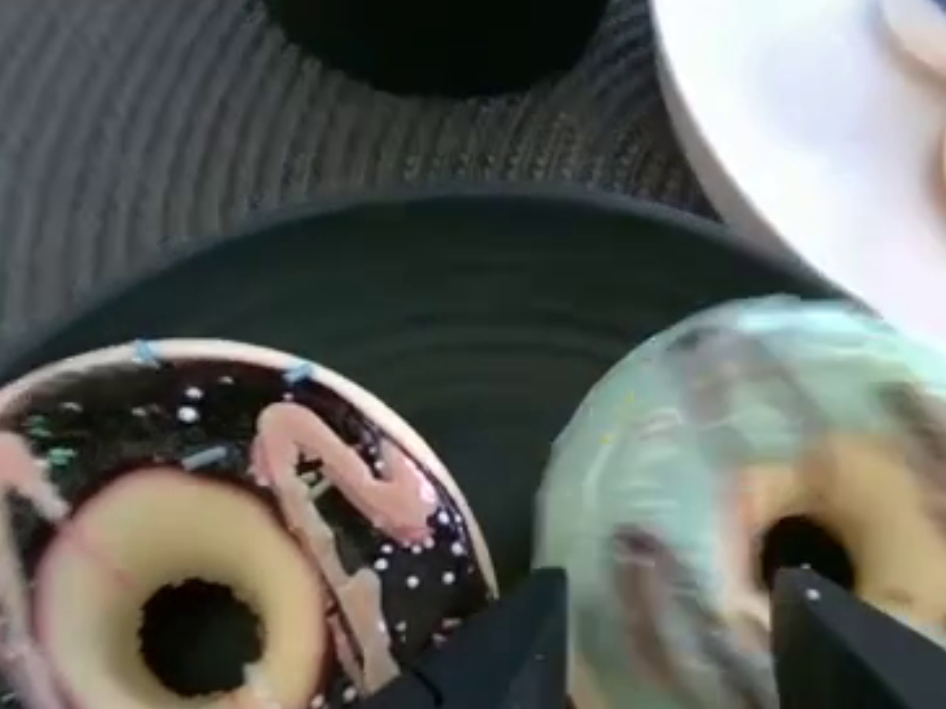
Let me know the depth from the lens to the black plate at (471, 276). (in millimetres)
145 mm.
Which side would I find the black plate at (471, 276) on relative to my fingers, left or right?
Left.
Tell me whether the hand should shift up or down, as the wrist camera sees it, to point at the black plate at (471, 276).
Up.
